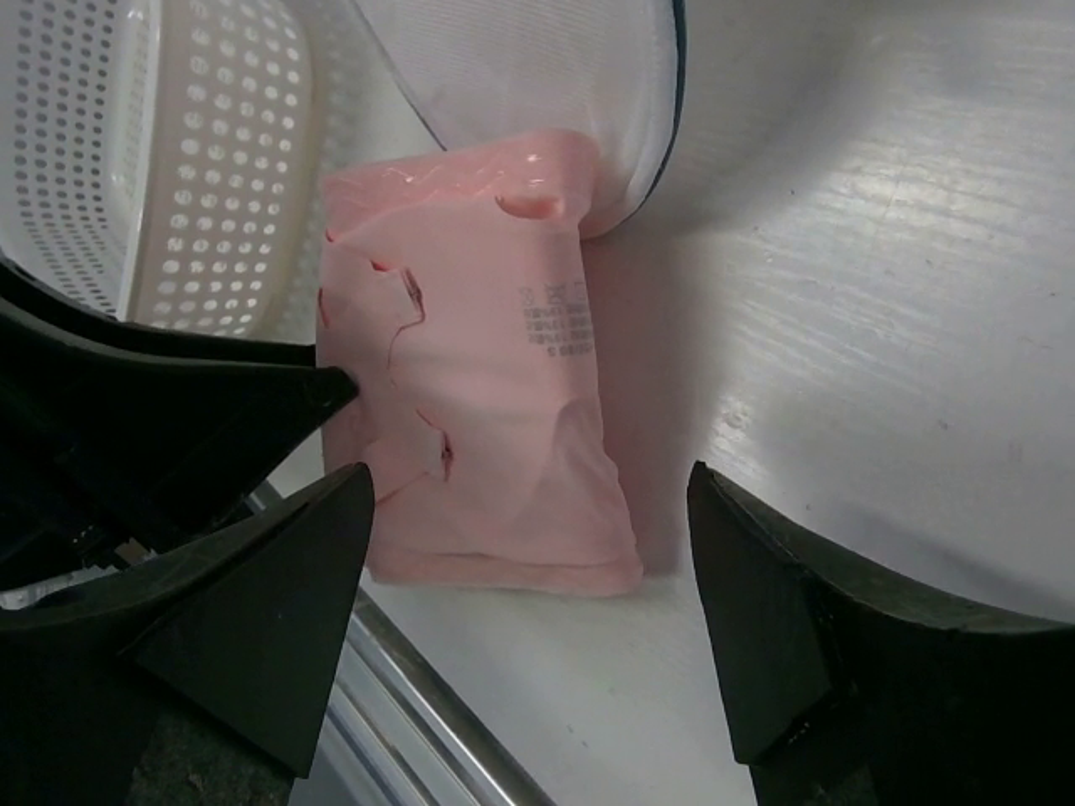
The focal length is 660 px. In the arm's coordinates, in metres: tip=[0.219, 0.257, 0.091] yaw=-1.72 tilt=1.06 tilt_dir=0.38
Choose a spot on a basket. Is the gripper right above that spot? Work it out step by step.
Basket: at (185, 151)
Going straight down, the gripper lands at: (703, 454)
Error right in the picture ≈ -0.216 m
Error up in the picture ≈ 0.126 m
Picture right, in the arm's axes = (cos(yaw), sin(yaw)) = (cos(-1.72), sin(-1.72)) = (-0.149, -0.989)
Picture up, in the arm's axes = (-sin(yaw), cos(yaw)) = (0.989, -0.149)
Move = error right * picture right + error up * picture up = -0.216 * (-0.149, -0.989) + 0.126 * (0.989, -0.149) = (0.157, 0.195) m
Goal = tip + move = (0.219, 0.257) + (0.157, 0.195) = (0.376, 0.452) m
Length of the move = sqrt(0.157^2 + 0.195^2) = 0.250 m
Lined up (within 0.02 m)? 0.250 >= 0.02, so no
